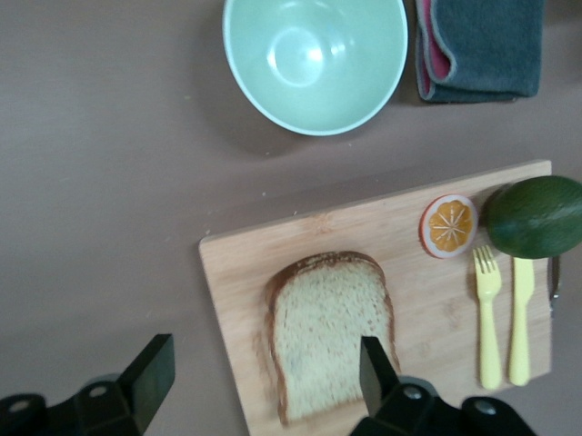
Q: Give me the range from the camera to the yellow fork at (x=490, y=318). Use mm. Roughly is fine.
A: 346
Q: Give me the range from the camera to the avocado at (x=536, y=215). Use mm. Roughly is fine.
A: 272
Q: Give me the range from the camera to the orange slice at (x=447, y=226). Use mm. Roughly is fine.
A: 313
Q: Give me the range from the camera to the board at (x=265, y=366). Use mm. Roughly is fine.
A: 308
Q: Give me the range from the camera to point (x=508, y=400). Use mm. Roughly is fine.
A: 394
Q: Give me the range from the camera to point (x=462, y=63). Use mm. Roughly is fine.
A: 267
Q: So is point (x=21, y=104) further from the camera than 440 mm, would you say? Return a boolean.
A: False
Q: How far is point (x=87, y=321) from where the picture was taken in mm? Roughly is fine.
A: 278
